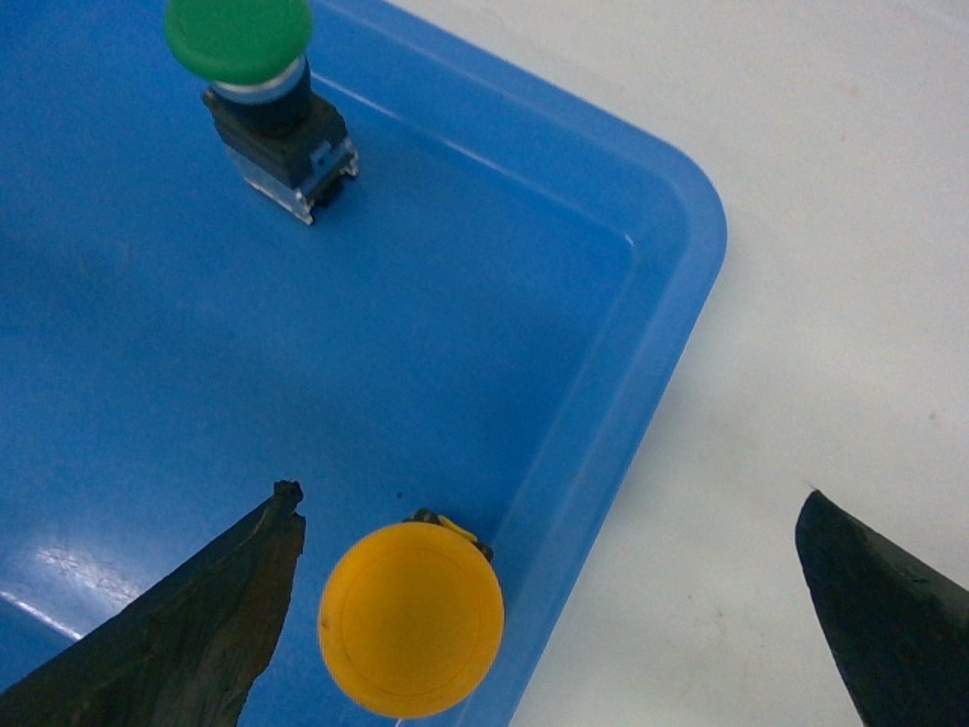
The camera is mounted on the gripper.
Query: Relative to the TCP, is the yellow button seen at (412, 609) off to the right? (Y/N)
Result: N
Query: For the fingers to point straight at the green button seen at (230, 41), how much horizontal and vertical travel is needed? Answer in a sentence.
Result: Shift it 7.8 cm to the left and 6.9 cm up.
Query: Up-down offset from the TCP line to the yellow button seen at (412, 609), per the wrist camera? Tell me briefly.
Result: 3.0 cm down relative to the gripper axis.
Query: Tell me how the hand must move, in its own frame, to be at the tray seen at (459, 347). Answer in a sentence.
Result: Using the gripper's own axes, the move from the fingertips to the tray seen at (459, 347) is 2.3 cm to the left, 2.7 cm down and 11.8 cm forward.
